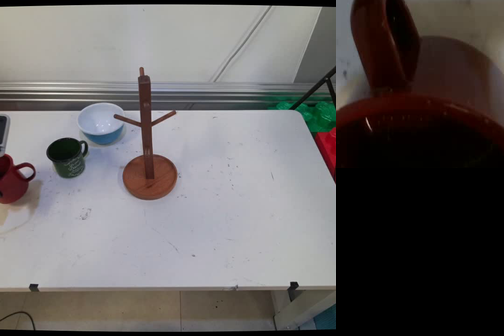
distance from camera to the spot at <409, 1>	263 mm
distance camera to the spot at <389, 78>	140 mm
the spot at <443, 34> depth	265 mm
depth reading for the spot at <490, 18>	258 mm
